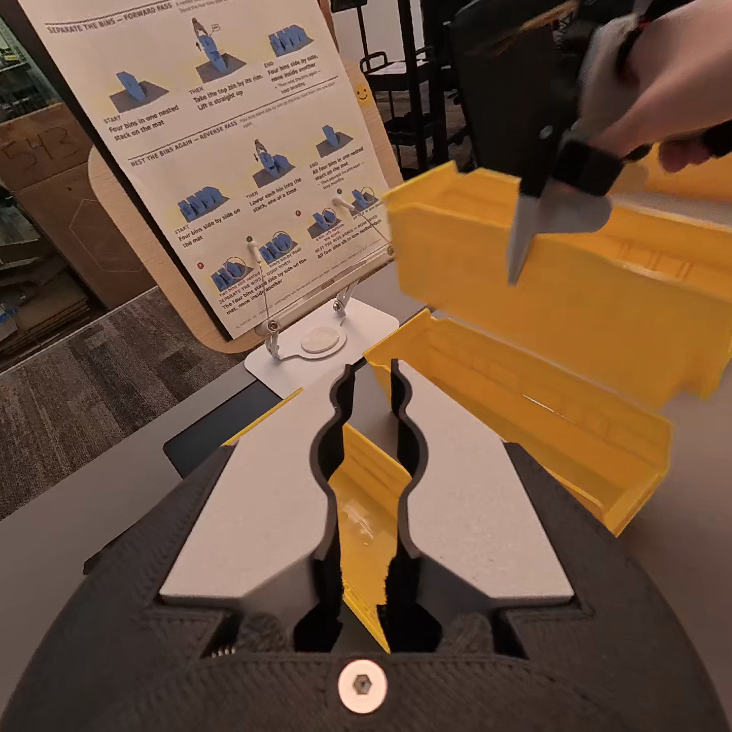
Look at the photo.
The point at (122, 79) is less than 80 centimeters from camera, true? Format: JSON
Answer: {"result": true}
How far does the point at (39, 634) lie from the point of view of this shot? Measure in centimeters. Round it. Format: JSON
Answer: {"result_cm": 41}
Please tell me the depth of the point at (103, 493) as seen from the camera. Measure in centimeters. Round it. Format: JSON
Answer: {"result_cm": 53}
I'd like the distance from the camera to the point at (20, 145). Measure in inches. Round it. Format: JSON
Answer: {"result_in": 82}
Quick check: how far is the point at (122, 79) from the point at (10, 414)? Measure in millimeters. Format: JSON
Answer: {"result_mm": 2283}
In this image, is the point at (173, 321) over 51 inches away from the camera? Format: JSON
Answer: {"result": true}
